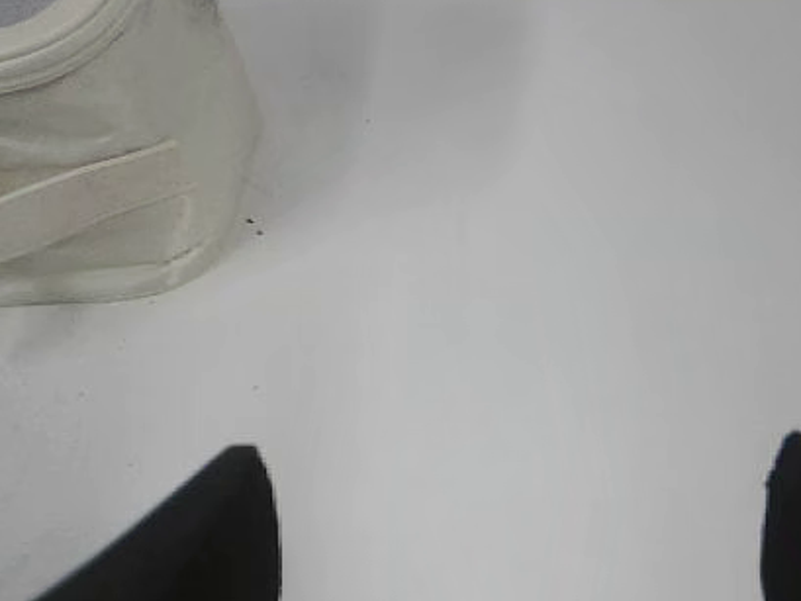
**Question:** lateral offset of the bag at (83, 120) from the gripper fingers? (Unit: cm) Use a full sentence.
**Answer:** The lateral offset of the bag at (83, 120) from the gripper fingertips is 14.9 cm to the left.

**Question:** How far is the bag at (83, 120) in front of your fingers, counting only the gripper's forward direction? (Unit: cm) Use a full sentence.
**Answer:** Along the tool axis, the bag at (83, 120) sits beyond the tool tip by 23.8 cm.

